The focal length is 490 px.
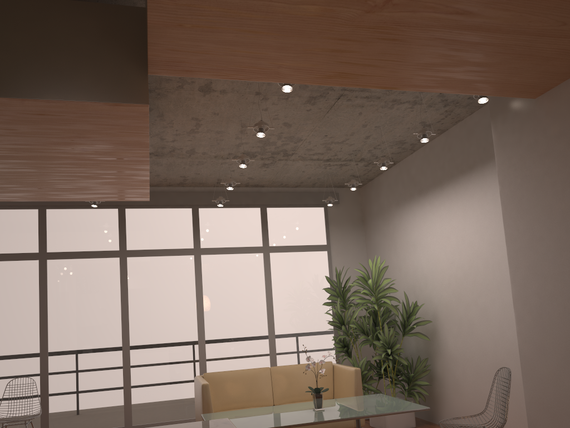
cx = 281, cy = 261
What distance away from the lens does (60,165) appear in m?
3.58

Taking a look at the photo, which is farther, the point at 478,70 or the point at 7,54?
the point at 478,70

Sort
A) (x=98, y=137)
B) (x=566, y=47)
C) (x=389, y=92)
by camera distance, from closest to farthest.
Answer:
(x=566, y=47), (x=98, y=137), (x=389, y=92)

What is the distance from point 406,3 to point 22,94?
196 cm

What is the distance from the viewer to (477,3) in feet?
7.49

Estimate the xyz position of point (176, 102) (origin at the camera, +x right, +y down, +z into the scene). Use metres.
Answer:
(-0.95, -1.43, 4.42)

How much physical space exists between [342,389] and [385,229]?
2507 mm

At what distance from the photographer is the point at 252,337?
7126 millimetres

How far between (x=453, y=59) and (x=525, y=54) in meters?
0.40

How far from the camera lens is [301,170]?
675 centimetres

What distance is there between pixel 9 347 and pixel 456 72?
19.9ft

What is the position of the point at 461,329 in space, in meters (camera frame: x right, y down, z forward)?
(2.00, 0.75, 5.46)

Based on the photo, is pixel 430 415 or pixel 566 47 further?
pixel 430 415

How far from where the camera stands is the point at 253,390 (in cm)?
577

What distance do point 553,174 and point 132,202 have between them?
533 cm

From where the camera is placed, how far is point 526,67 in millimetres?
2937

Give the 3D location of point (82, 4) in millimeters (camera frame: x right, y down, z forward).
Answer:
(-1085, -1402, 2677)

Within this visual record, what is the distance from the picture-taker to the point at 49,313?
6.48 m

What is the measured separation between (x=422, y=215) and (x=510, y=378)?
2.78m

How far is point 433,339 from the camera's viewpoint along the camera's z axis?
6015 millimetres

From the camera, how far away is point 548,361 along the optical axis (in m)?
3.37

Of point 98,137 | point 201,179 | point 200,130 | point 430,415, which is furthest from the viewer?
point 201,179

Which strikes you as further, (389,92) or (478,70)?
(389,92)
